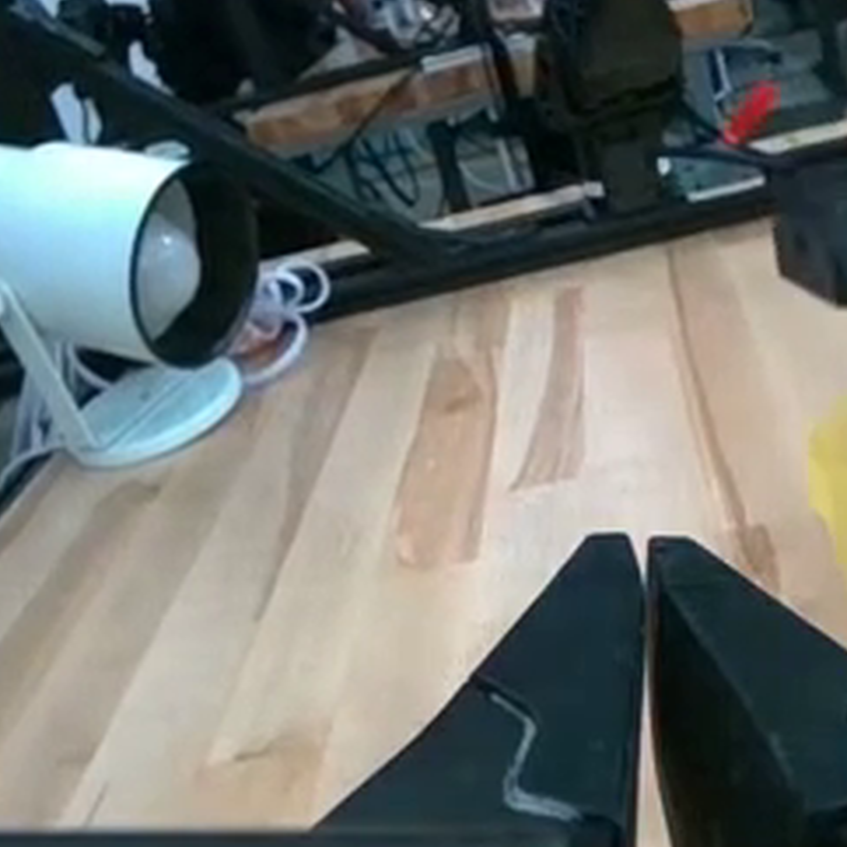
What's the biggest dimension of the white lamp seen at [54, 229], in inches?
I'd say 7.1 inches.
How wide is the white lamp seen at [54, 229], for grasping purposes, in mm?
119 millimetres, roughly.
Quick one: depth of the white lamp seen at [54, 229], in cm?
I'd estimate 55.5 centimetres.
